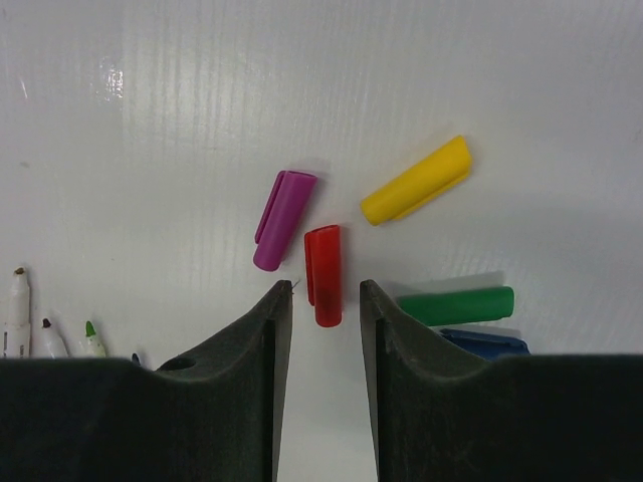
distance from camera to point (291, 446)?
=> Roughly 0.195 m
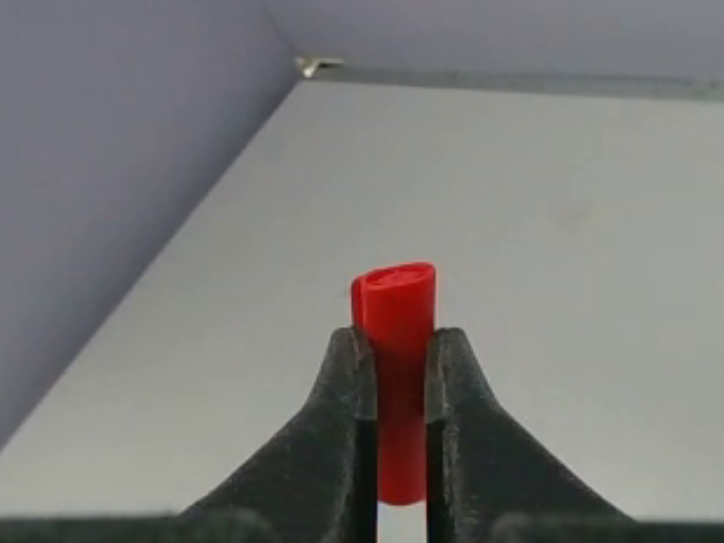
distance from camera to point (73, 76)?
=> Roughly 0.776 m
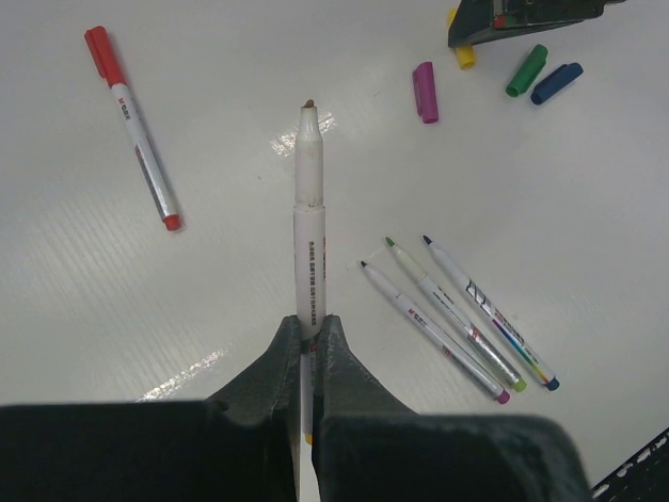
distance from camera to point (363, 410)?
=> Roughly 0.072 m
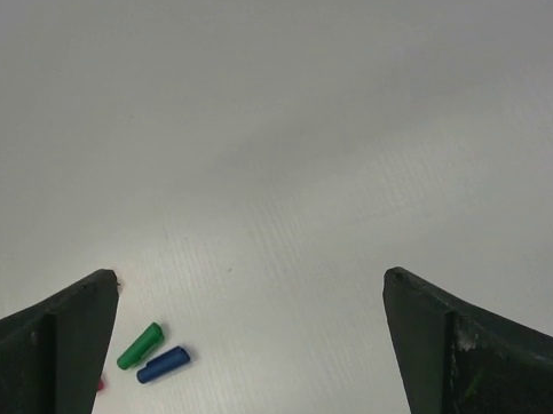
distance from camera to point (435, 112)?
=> Roughly 0.296 m
